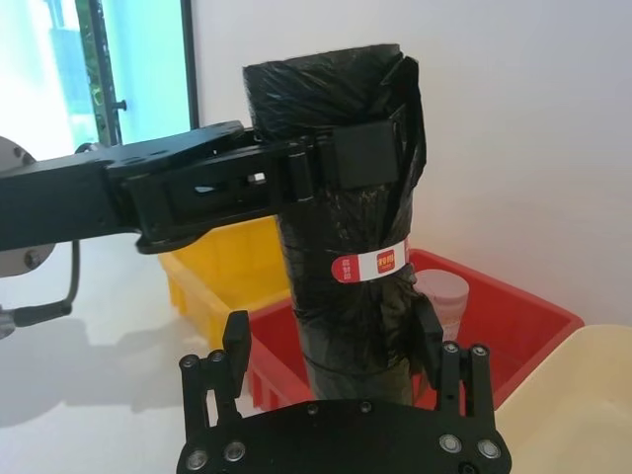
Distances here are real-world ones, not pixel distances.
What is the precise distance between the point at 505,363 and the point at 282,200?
332 mm

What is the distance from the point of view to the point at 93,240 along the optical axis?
569 mm

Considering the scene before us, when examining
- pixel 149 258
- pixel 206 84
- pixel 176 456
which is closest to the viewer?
pixel 176 456

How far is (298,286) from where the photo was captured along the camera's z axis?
0.138 m

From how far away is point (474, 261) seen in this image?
17.72 inches

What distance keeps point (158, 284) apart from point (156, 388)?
6.50 inches

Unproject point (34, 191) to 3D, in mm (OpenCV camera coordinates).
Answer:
(-89, -15, 121)

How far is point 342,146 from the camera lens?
0.110m

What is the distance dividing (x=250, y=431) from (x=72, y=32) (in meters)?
2.603

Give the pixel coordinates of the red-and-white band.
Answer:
(370,263)

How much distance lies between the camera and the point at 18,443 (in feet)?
0.927

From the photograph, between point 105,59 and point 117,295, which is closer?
point 117,295

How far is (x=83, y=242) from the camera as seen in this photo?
561 mm

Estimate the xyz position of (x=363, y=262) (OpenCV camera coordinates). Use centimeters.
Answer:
(1.5, 0.8, 12.7)

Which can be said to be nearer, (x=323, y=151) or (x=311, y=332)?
(x=323, y=151)

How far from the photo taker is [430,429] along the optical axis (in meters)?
0.106

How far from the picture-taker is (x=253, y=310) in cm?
31.1

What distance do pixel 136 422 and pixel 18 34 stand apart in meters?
2.485
